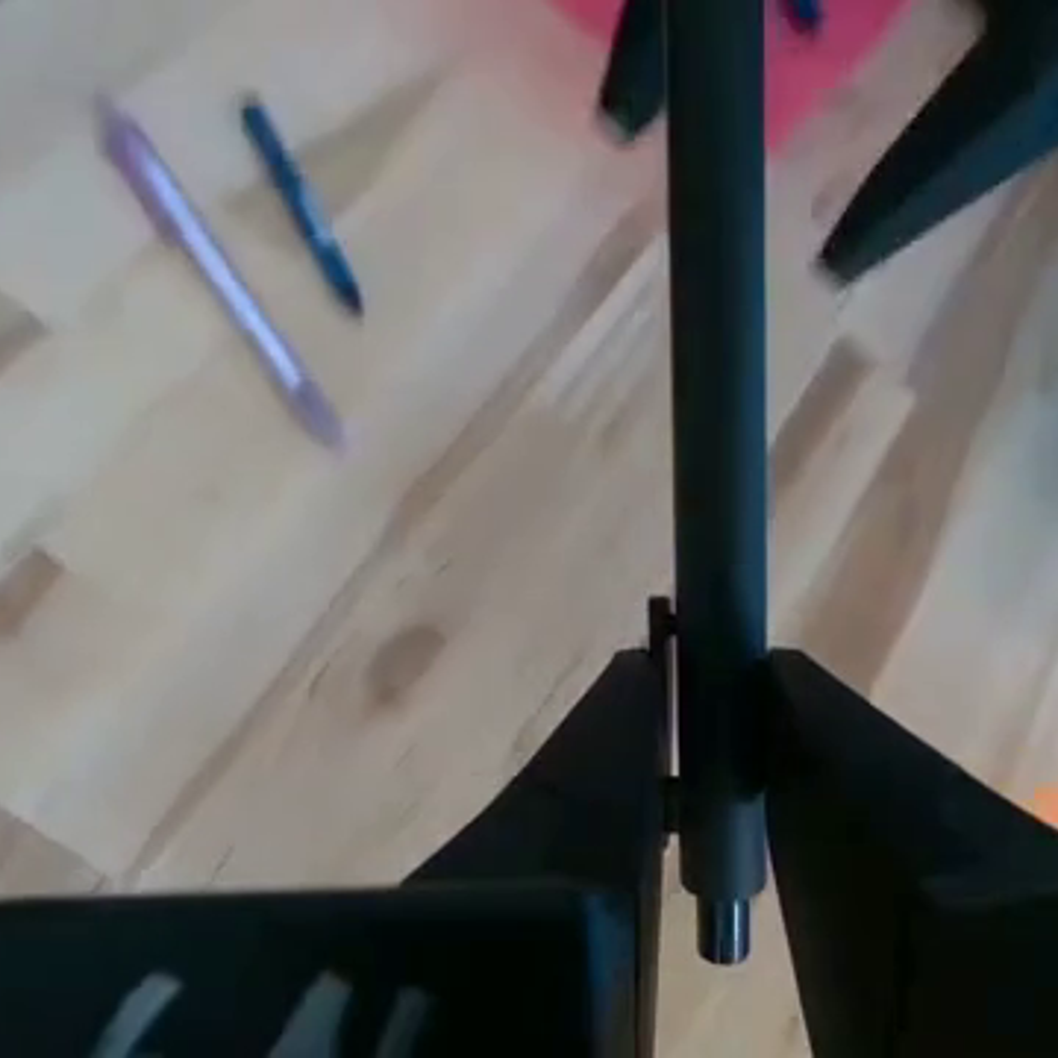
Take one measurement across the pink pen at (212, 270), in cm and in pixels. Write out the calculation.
Real size ≈ 14.4 cm
Edge pixels: (98, 104), (333, 445)
Size in pixels = sqrt((333 - 98)^2 + (445 - 104)^2) = 414 px
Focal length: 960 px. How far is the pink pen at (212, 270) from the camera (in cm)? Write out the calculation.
Distance from the camera = focal length * real size / size in pixels = 960 * 14.4 / 414 = 33.4 cm
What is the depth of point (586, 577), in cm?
34.7
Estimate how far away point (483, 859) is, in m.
0.06
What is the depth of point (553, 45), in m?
0.40
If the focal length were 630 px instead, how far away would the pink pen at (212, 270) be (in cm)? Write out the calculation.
Distance from the camera = focal length * real size / size in pixels = 630 * 14.4 / 414 = 21.9 cm
